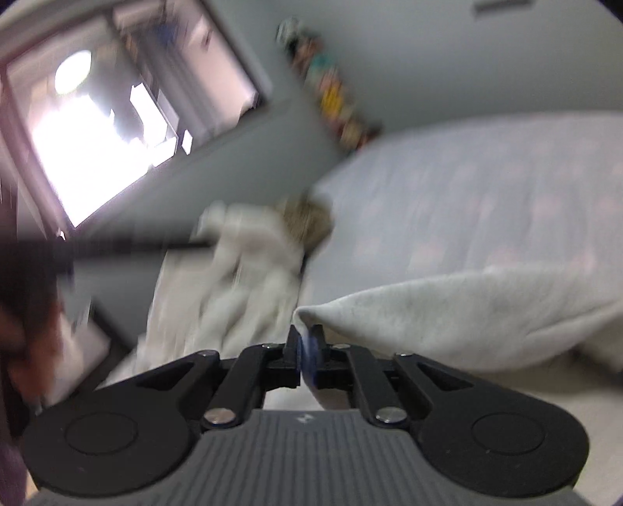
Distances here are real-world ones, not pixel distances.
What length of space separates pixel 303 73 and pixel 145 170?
129.7cm

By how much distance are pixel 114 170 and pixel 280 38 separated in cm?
148.5

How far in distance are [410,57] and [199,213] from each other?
167.6cm

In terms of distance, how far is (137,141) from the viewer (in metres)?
1.465

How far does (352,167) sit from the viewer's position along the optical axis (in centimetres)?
110.9

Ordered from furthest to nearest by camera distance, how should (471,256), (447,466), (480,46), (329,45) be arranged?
(329,45) → (480,46) → (471,256) → (447,466)

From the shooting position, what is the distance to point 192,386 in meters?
0.069

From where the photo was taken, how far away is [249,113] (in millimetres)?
1751

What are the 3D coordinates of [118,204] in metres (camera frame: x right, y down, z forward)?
(-1.061, -0.335, 1.334)

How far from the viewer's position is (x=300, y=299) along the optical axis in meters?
0.580

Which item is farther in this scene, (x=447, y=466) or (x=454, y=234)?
(x=454, y=234)

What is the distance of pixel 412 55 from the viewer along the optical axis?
147.0 cm

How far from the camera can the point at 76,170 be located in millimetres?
1237

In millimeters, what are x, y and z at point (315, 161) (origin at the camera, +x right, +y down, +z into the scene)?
(21, -768, 2080)

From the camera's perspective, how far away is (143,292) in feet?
4.730

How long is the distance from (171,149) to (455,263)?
178.0 centimetres

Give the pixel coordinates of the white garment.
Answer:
[467,311]

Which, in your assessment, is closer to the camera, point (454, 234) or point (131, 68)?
point (454, 234)
